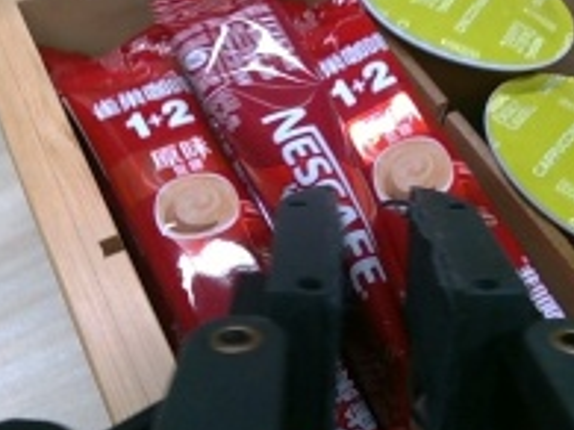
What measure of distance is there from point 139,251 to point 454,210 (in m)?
0.058

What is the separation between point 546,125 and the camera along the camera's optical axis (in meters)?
0.128

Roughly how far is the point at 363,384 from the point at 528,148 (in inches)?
2.44

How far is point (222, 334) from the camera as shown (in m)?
0.070

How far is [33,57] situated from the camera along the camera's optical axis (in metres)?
0.134

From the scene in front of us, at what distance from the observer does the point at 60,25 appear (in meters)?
0.150

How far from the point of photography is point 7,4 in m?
0.142

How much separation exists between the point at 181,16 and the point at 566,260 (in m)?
0.097

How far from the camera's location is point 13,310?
0.603 ft

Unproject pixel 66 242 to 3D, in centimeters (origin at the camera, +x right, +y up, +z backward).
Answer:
(-3.8, -0.5, -11.1)

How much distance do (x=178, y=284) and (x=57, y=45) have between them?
0.248 feet

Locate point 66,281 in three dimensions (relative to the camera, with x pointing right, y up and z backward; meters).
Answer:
(-0.036, -0.011, -0.107)

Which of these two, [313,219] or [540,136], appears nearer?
[313,219]

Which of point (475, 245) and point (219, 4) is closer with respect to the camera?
point (475, 245)

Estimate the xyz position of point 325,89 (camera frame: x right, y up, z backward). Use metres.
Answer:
(0.008, 0.025, -0.129)

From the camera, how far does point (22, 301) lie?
0.608 feet

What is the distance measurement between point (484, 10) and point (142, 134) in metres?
0.081

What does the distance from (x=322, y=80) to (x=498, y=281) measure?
0.069 meters

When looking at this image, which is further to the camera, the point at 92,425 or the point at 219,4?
the point at 92,425

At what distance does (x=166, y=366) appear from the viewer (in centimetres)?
10.0

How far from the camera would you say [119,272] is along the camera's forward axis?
0.354 feet

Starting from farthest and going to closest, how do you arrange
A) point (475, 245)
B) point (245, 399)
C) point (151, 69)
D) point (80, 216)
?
point (151, 69) → point (80, 216) → point (475, 245) → point (245, 399)

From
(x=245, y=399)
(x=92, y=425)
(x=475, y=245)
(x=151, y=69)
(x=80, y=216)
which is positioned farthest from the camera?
(x=92, y=425)
